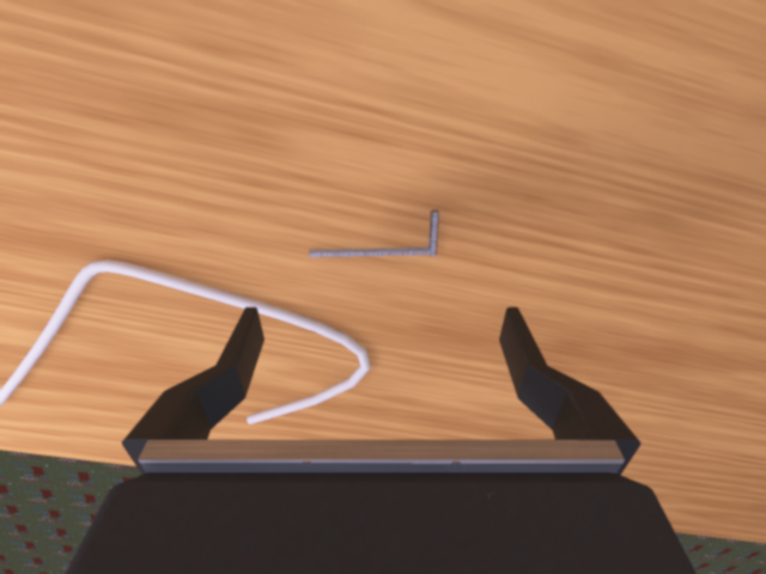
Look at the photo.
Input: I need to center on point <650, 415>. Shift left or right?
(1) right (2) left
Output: (1)
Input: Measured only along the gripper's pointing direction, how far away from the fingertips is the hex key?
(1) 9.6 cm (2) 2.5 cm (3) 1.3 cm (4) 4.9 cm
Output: (4)
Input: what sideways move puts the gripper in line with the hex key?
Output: Right 0.4 cm.
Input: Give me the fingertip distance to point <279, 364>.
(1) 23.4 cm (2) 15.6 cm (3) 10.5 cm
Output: (3)
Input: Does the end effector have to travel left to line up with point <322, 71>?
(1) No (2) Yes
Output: (2)
